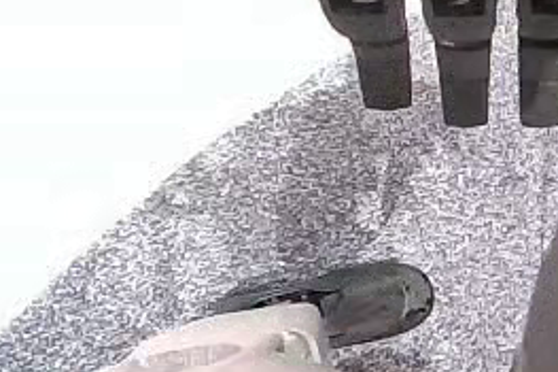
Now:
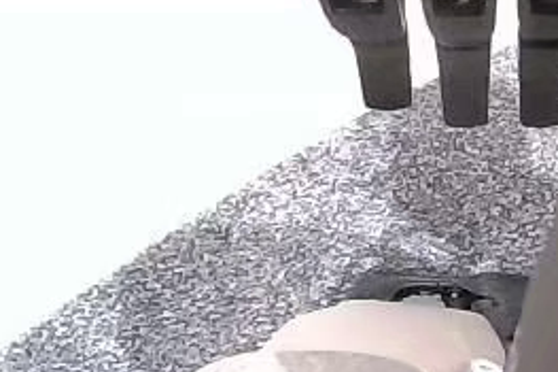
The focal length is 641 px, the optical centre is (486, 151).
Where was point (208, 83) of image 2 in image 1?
[32, 161]
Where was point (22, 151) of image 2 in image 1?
out of view
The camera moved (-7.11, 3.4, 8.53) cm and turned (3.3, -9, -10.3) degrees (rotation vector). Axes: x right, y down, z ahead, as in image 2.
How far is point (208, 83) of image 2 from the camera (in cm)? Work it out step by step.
Same point in image 1: (32, 161)
Lens distortion: small
Corrected for the turn = (32, 161) rotated by (-3.3, 9, 10.3) degrees = (171, 130)
Disparity in y = 130 − 83 = 47 px
Pixels from centre = 130 − 151 = -21 px
Depth = (focal length × move down − pixels from centre × move ahead) / disparity = (641 × 3.4 − (-21) × 8.53) / 47 = (2179.4 − (-179.13)) / 47 = 2358.53 / 47 = 50.2 cm
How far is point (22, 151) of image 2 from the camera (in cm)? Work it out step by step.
Same point in image 1: out of view, so can't triangulate
Depth ≈ 48.5 cm
